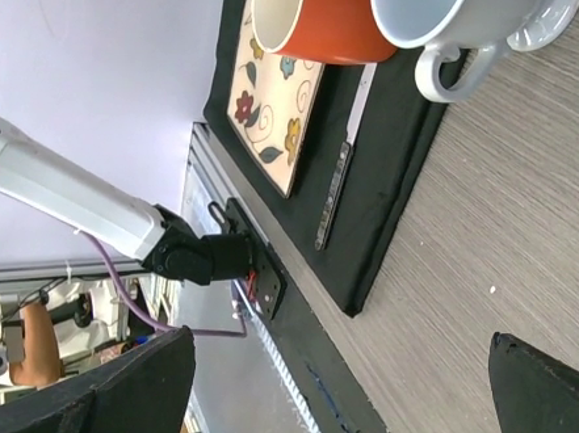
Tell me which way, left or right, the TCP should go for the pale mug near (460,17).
right

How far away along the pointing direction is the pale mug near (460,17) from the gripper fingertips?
roughly 17.8 centimetres

